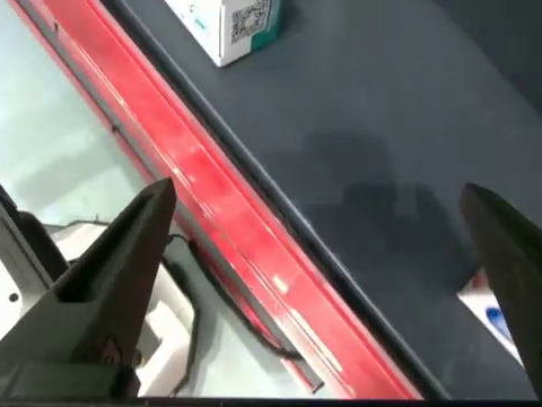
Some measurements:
Which of point (0, 224) and point (217, 144) is at the front, depth-wise? Answer: point (217, 144)
what's the real distance point (293, 176) to point (217, 144)
Use millimetres. Answer: 42
Point (416, 202) is less than 400 mm from camera, true? Answer: yes
How far away does point (443, 274) sit from the point where this was shot, in millimetres? Answer: 183
Say the depth of point (386, 179). Use millimetres. Answer: 194
